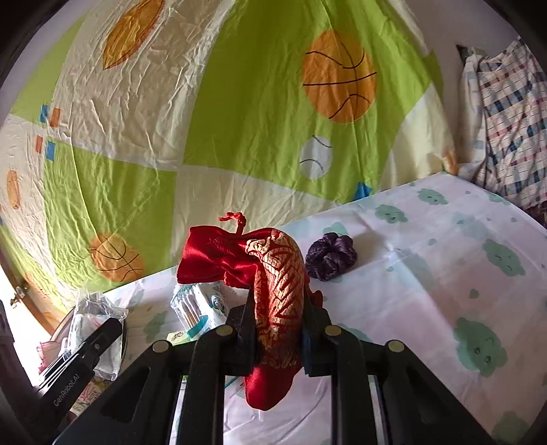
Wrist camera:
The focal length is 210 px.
Between the cloud-print sheet at (444, 274) and the spot at (397, 229), the one lying at greater depth is the spot at (397, 229).
In this photo, of the spot at (102, 262) and the purple scrunchie at (330, 257), the more distant one is the spot at (102, 262).
A straight line from the cloud-print sheet at (444, 274) to the purple scrunchie at (330, 257) would be 5.3 inches long.
